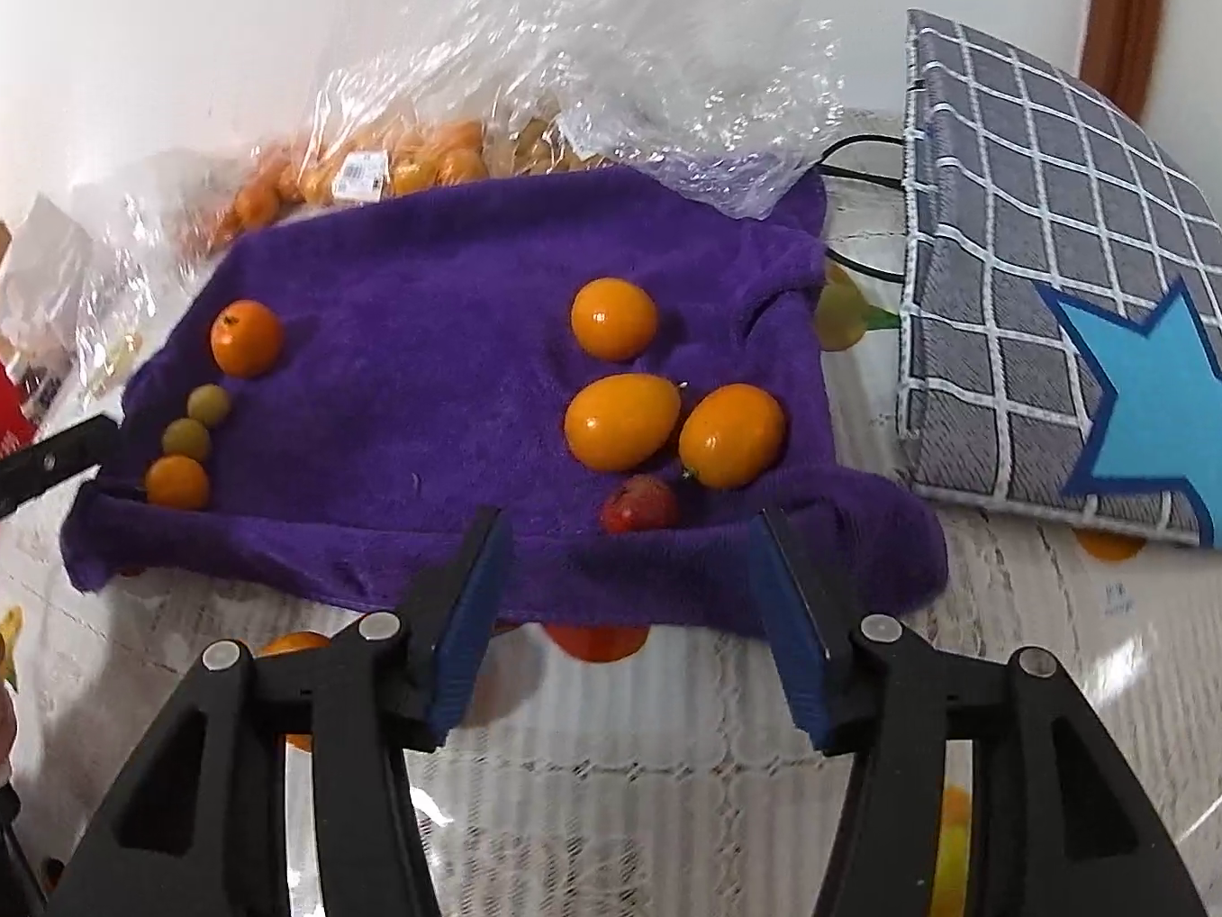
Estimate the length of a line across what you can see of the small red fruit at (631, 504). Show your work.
True size ≈ 2.3 cm
Edge pixels: (601, 508), (676, 499)
Size in the image = √((676 - 601)² + (508 - 499)²) = 76 px
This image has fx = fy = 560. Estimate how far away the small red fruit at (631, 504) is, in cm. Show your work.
Depth = focal length · true size / size in the image = 560 · 2.3 / 76 = 16.9 cm
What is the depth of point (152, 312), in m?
0.309
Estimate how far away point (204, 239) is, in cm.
33.8
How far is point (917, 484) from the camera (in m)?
0.164
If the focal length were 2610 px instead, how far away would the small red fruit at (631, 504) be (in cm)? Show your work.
Depth = focal length · true size / size in the image = 2610 · 2.3 / 76 = 79.0 cm
